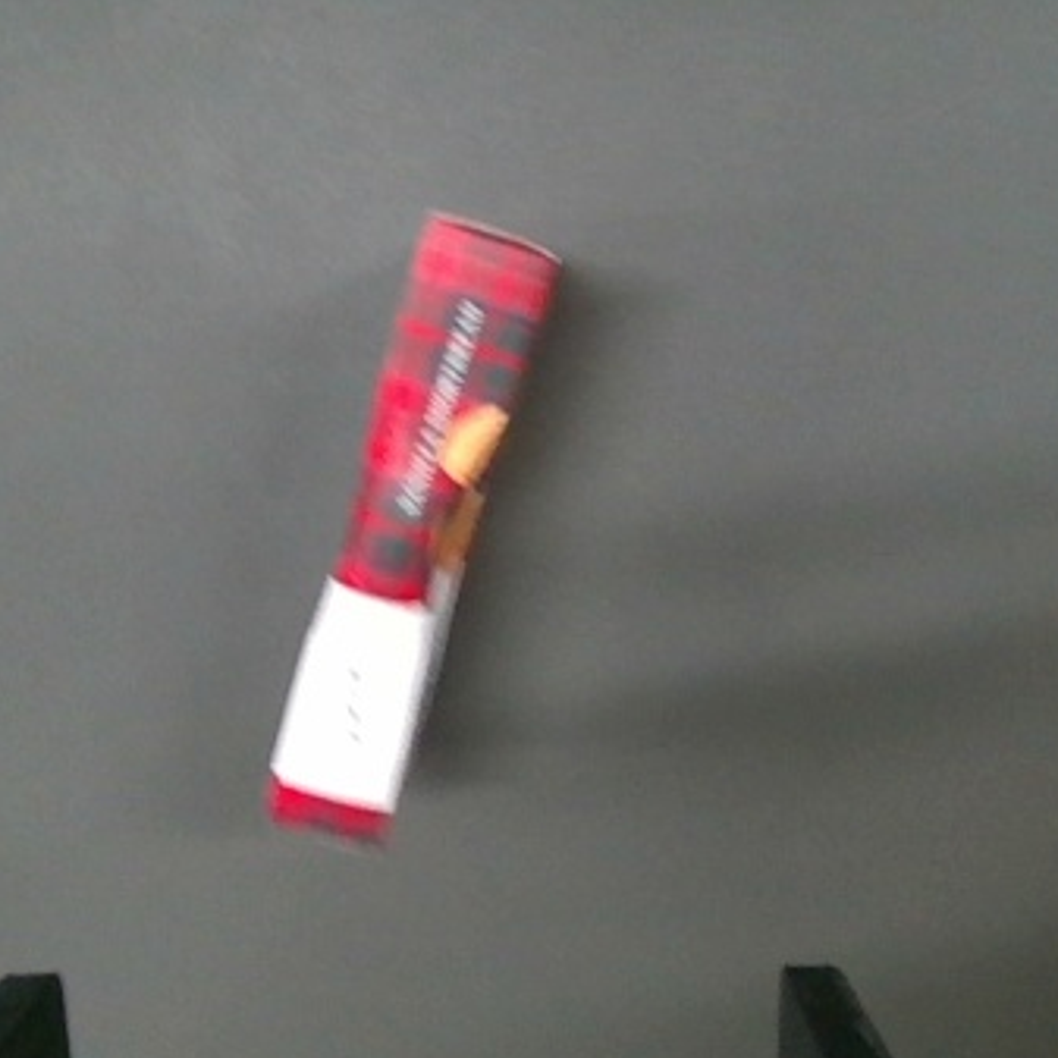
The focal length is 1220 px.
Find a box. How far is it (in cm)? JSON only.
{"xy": [412, 529], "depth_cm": 38.7}
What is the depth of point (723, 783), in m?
0.51
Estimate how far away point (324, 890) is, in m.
0.53
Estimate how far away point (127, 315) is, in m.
0.47
